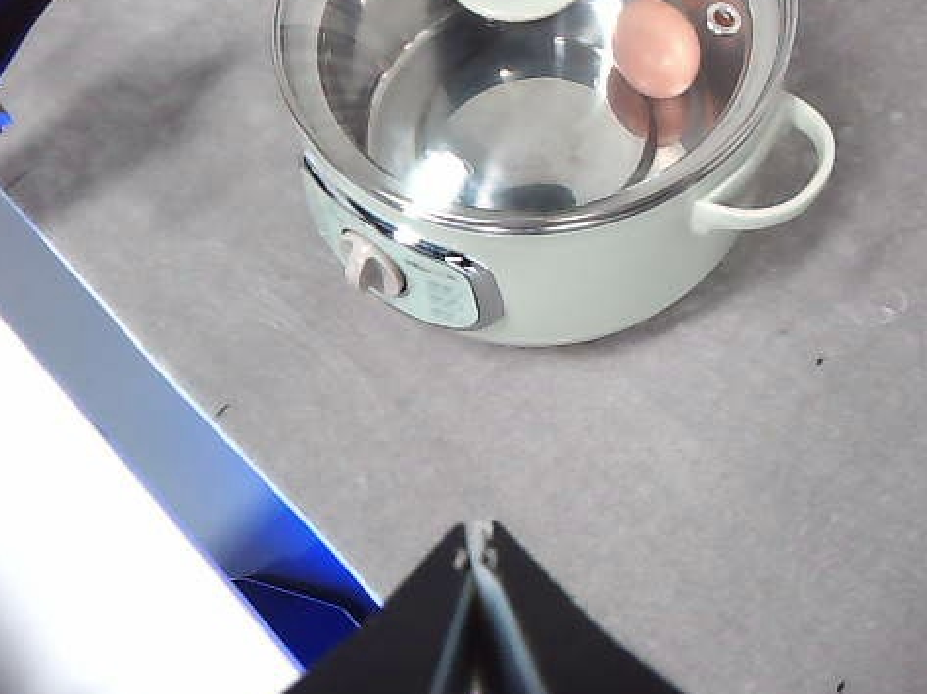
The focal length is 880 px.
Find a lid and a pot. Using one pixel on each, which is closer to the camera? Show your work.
Lid: at (532, 55), depth: about 52.6 cm
Pot: at (581, 269), depth: about 39.5 cm
Comparison: 39.5 < 52.6
Closer to the camera: pot
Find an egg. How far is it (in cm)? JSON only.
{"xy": [659, 46], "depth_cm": 45.4}
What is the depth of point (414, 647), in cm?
9.2
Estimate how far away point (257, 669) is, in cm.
43.7
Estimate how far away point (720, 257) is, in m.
0.459
